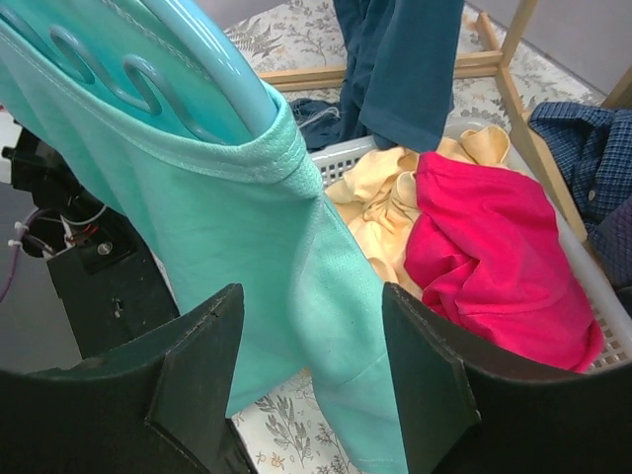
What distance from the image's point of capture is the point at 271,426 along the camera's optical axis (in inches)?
16.17

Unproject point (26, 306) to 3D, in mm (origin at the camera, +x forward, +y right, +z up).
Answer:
(491, -372, -84)

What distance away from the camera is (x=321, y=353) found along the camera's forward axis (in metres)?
0.190

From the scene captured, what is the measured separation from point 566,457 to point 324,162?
0.417m

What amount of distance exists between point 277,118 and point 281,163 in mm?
13

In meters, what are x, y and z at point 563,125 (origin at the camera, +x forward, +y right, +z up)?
(0.508, 0.327, 0.153)

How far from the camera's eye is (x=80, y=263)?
1.693 feet

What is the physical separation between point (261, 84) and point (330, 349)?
0.126 metres

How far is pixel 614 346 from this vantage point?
13.61 inches

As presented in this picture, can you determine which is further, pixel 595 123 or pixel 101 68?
pixel 595 123

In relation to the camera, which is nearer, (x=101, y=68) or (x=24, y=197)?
(x=101, y=68)

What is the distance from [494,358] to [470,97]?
634 millimetres

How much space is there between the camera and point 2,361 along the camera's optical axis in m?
0.459

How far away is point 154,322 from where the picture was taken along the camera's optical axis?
47.3 cm

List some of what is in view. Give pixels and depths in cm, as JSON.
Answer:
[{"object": "white basket", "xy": [346, 153], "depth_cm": 44.5}]

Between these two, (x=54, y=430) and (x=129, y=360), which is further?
(x=129, y=360)

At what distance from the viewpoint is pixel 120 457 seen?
0.203ft

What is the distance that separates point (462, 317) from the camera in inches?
11.73
